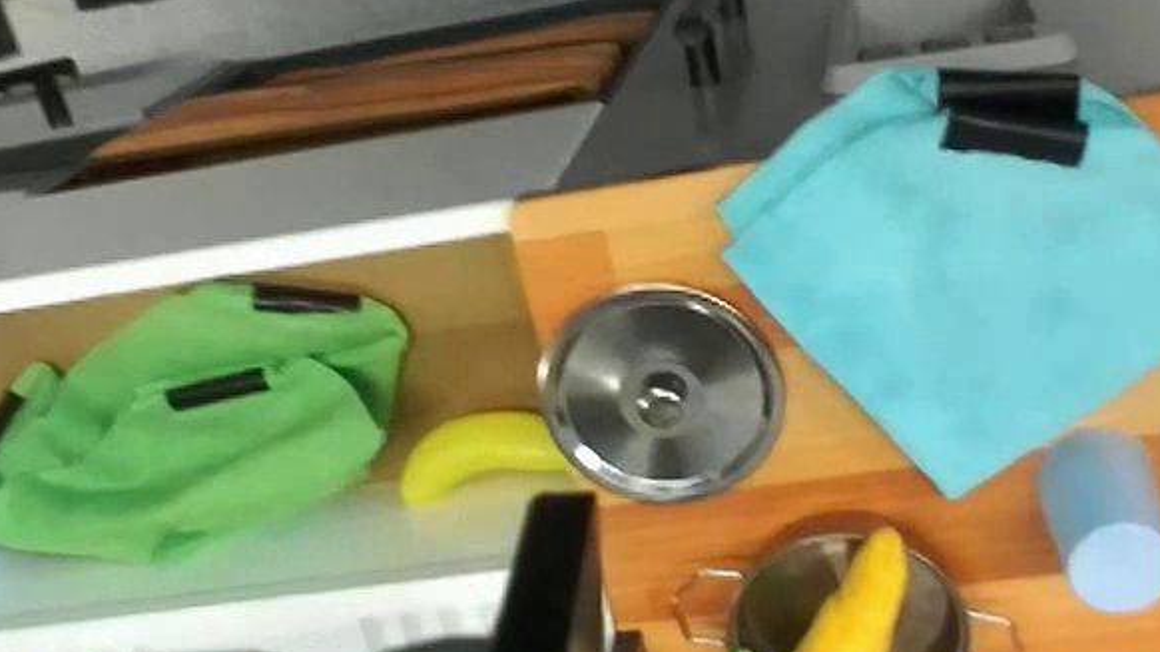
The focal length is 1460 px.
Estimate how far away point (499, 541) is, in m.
0.682
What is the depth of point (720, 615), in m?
0.637
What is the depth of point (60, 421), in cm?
73.8
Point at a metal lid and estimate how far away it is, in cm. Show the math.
Location: (662, 379)
Endpoints: (541, 393), (782, 393)
Apparent span = 782 − 541 = 241 px
Physical span ≈ 9.9 cm
Depth = focal length × physical span / apparent span = 1460 × 9.9 / 241 = 60.0 cm
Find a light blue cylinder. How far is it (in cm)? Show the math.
Location: (1097, 469)
Endpoints: (1083, 429), (1129, 611)
Apparent span = √((1129 − 1083)² + (611 − 429)²) = 188 px
Physical span ≈ 7.6 cm
Depth = focal length × physical span / apparent span = 1460 × 7.6 / 188 = 59.0 cm
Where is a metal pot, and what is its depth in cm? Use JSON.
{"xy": [796, 579], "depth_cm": 61.3}
